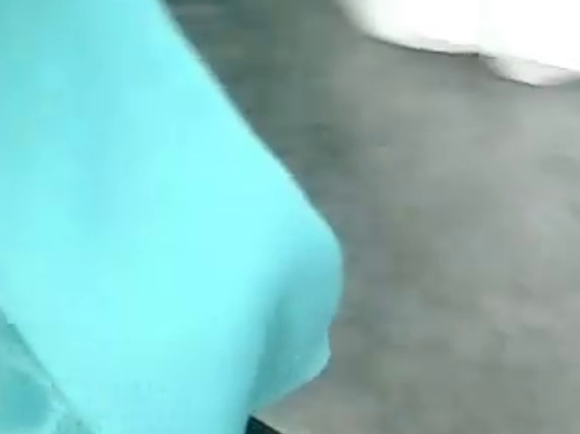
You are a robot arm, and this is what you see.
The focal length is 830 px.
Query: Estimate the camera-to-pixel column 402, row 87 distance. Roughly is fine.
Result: Pixel column 402, row 87 sits 0.26 metres from the camera.
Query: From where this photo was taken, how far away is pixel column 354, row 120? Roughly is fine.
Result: Seen from the camera, pixel column 354, row 120 lies at a depth of 0.25 metres.
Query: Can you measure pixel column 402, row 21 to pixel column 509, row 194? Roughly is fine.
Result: The actual distance between pixel column 402, row 21 and pixel column 509, row 194 is close to 0.06 metres.
